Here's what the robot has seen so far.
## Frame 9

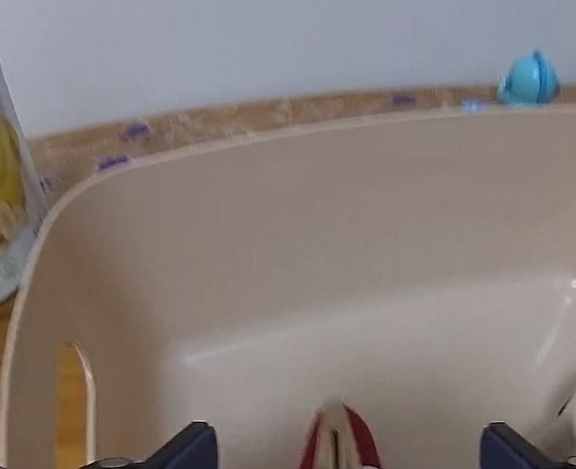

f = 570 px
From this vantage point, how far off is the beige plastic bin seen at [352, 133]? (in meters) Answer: Around 0.251 m.
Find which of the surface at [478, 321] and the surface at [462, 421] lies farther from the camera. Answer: The surface at [478, 321].
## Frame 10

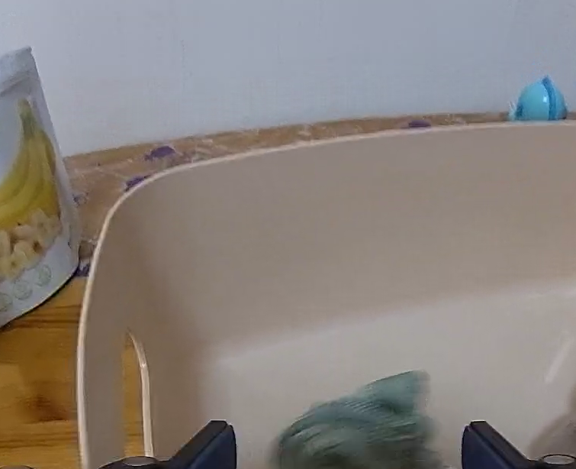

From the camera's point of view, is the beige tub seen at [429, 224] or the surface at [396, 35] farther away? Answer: The surface at [396, 35].
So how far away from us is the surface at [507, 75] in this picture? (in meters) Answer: Around 0.557 m.
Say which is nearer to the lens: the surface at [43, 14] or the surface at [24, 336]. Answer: The surface at [24, 336].
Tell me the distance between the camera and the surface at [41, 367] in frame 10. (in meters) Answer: Around 0.319 m.
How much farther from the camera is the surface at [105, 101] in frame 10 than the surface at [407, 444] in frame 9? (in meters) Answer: 0.270 m.
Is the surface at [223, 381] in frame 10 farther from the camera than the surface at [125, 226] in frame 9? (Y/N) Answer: Y.
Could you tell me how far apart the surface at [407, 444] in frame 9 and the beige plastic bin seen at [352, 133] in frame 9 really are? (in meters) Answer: Around 0.147 m.
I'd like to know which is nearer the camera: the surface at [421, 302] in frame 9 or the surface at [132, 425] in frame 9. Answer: The surface at [132, 425] in frame 9.
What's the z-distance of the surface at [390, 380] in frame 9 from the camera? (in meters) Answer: Around 0.279 m.
